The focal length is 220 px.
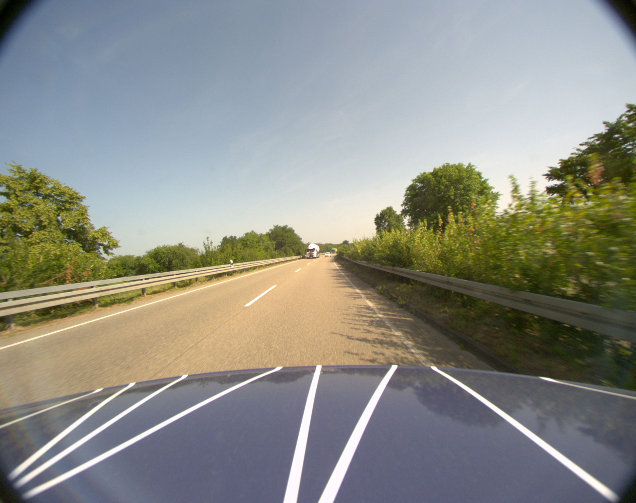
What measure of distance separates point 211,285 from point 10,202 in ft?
43.4

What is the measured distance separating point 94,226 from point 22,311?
13167 mm

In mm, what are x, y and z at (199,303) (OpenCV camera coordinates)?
(-4271, 1772, 7931)

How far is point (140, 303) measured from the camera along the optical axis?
9.02 metres

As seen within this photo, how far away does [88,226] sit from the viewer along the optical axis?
46.4 ft

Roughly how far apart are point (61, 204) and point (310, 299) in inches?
667

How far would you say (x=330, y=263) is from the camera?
32.4m

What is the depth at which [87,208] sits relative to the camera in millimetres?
14180

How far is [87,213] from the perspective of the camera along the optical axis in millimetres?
14190

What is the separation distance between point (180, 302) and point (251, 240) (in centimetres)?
5813

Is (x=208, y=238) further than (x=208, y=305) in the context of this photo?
Yes

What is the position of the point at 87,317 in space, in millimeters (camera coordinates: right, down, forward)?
(-7325, 2009, 7060)

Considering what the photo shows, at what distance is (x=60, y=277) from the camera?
8.57 m

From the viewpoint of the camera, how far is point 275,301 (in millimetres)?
7723

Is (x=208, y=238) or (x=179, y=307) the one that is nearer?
(x=179, y=307)

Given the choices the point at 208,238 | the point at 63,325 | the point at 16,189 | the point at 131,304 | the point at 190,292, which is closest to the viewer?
the point at 63,325

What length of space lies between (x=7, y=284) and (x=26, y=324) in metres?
1.84

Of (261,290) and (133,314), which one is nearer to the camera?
(133,314)

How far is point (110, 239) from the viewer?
1510 centimetres

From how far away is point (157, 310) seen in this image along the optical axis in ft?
23.8

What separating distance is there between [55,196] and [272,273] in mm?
14239

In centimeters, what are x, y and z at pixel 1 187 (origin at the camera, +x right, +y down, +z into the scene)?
(-1761, -367, 1236)

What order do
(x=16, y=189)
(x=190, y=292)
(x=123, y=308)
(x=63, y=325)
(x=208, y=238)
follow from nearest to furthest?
1. (x=63, y=325)
2. (x=123, y=308)
3. (x=190, y=292)
4. (x=16, y=189)
5. (x=208, y=238)
